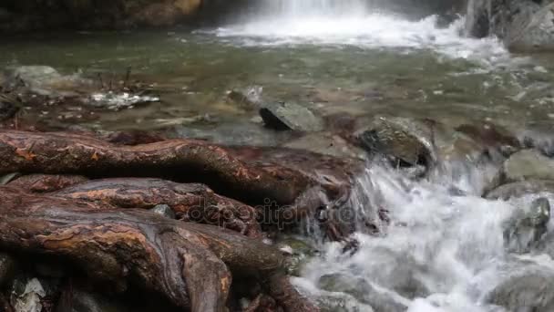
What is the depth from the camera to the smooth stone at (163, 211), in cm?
450.8
